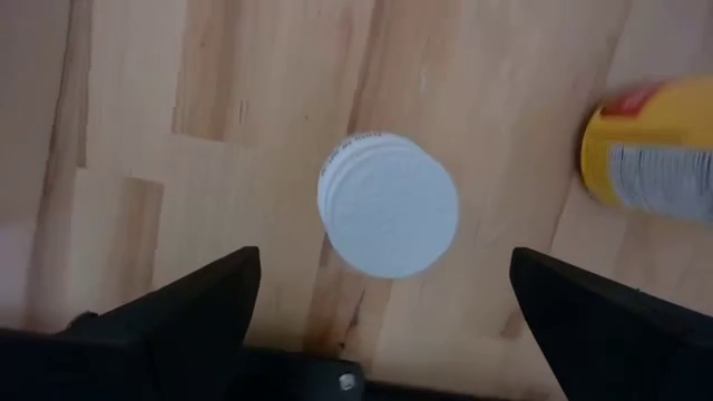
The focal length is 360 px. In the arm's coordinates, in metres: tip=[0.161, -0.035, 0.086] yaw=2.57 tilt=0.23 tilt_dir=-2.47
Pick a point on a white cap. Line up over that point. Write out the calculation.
White cap: pixel (387, 196)
Spot straight below the gripper: (388, 260)
Error right in the picture ~ 0.000 m
Error up in the picture ~ 0.021 m
Picture right, in the arm's axes = (cos(yaw), sin(yaw)) = (cos(2.57), sin(2.57)) = (-0.841, 0.541)
Picture up, in the arm's axes = (-sin(yaw), cos(yaw)) = (-0.541, -0.841)
Move = error right * picture right + error up * picture up = 0.000 * (-0.841, 0.541) + 0.021 * (-0.541, -0.841) = (-0.011, -0.018) m
New position = tip + move = (0.161, -0.035) + (-0.011, -0.018) = (0.150, -0.053) m
Length of the move = sqrt((-0.011)**2 + (-0.018)**2) = 0.021 m
Lined up already (within 0.02 m)? 0.021 >= 0.02, so no
